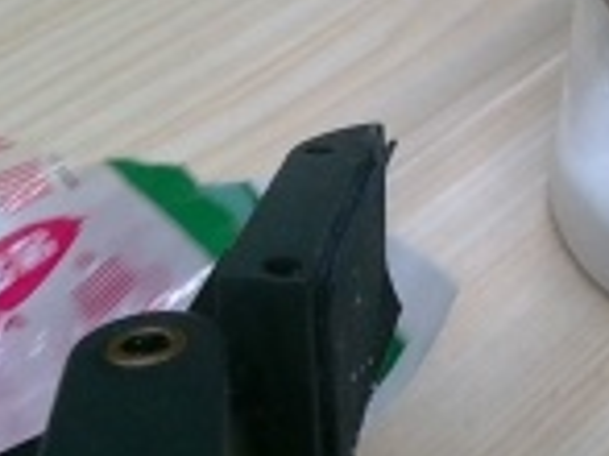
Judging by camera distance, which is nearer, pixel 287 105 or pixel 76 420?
pixel 76 420

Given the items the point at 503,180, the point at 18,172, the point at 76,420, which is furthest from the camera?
the point at 503,180

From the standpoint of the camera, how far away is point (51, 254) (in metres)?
0.171

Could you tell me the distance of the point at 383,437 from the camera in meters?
0.185

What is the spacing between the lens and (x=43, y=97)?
0.822 feet

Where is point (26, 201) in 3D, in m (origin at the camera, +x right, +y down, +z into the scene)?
(-0.050, -0.005, 0.184)

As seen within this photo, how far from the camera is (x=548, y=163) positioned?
8.59 inches

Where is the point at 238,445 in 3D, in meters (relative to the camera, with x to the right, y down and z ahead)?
(-0.005, 0.017, 0.075)

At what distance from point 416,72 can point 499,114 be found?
0.026m

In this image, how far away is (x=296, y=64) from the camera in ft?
0.813

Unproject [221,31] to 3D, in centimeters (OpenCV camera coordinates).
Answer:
(-2.1, -5.5, 25.8)

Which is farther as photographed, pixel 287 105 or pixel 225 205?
pixel 287 105

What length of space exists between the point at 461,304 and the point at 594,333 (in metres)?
0.030

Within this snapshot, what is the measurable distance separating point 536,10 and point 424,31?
1.31 inches

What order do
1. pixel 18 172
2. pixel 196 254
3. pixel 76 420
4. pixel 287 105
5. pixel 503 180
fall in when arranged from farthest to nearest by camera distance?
pixel 287 105 > pixel 503 180 > pixel 18 172 > pixel 196 254 > pixel 76 420

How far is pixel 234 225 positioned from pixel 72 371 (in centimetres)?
8.7

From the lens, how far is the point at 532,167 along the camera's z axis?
0.716ft

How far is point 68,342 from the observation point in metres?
0.159

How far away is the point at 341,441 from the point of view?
8.5cm

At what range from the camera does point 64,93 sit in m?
0.251

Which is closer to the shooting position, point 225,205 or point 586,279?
point 225,205

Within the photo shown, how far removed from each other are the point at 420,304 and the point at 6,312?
83 millimetres

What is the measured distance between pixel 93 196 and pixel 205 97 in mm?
70
